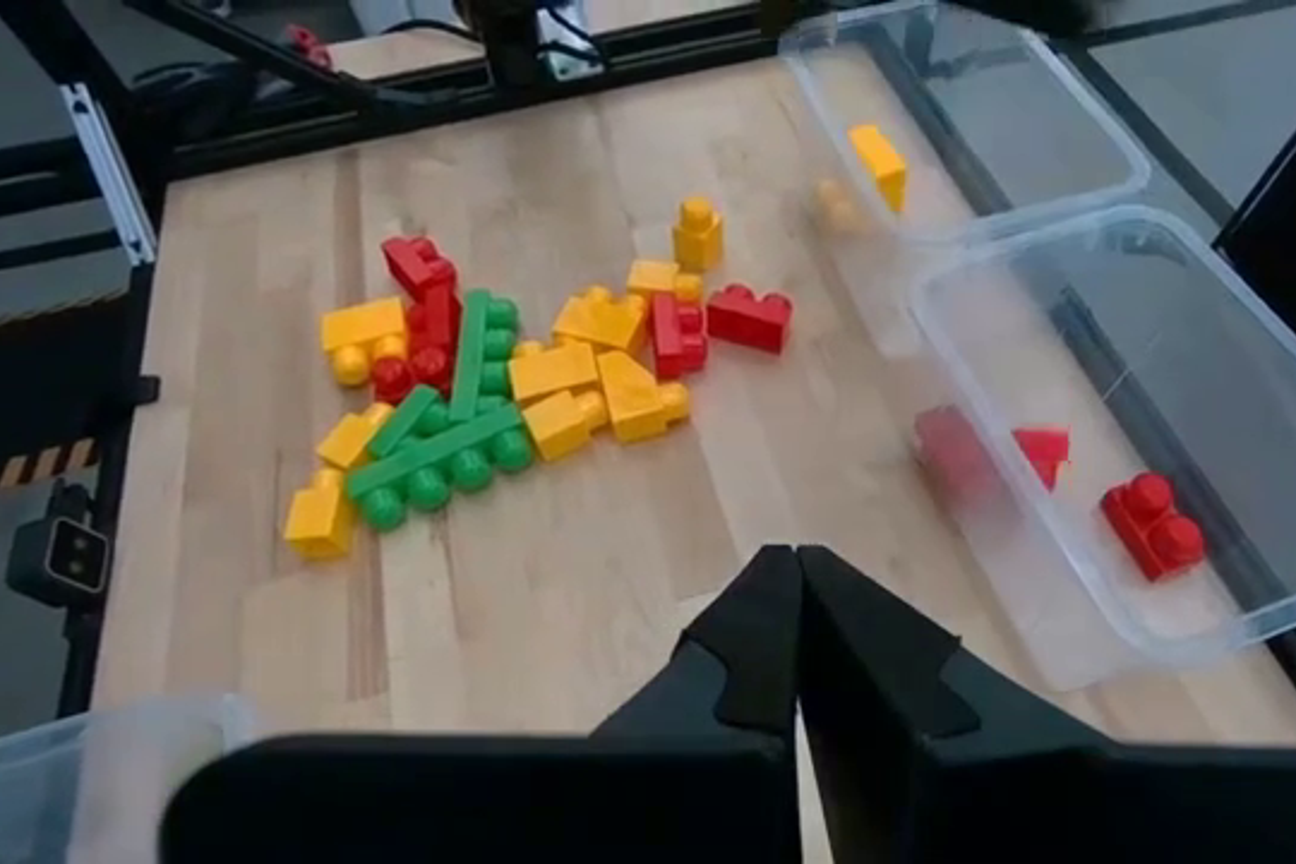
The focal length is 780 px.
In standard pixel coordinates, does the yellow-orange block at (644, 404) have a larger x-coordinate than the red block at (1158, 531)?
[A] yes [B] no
B
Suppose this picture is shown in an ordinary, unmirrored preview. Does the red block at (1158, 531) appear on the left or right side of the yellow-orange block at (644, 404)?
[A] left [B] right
B
